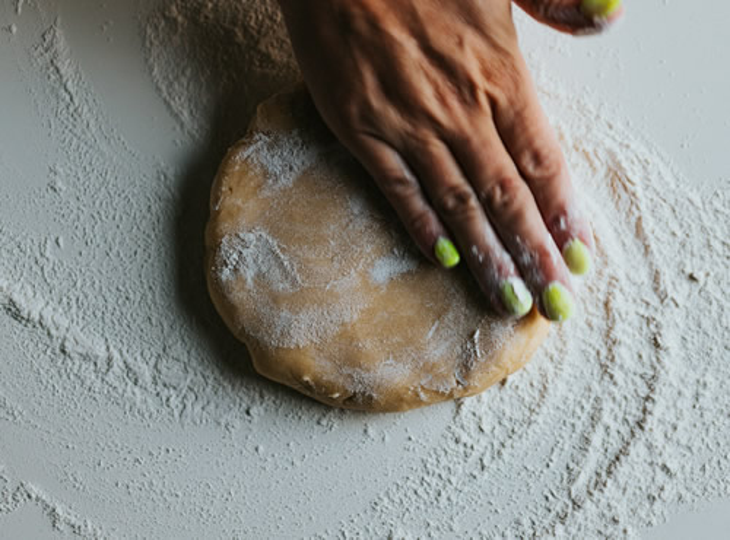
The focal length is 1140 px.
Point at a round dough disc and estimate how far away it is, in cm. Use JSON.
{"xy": [343, 278], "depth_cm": 52.4}
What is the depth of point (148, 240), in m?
0.561
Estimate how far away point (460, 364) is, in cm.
52.0
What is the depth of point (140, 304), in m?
0.558
